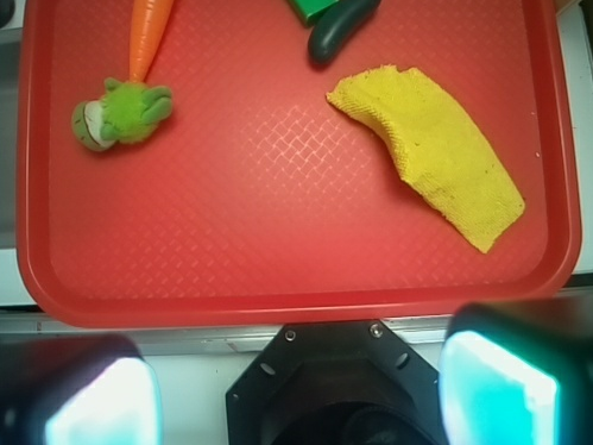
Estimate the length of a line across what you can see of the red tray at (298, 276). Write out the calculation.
Real size ≈ 39.5 cm
Edges: (19, 129), (569, 129)
Size in the image = 569 - 19 = 550 px
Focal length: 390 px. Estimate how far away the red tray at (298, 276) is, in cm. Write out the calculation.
Distance from the camera = focal length × real size / size in the image = 390 × 39.5 / 550 = 28.0 cm
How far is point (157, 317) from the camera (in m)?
0.262
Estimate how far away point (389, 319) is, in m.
0.276
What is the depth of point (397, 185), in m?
0.280
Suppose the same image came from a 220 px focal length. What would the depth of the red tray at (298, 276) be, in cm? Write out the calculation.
Distance from the camera = focal length × real size / size in the image = 220 × 39.5 / 550 = 15.8 cm
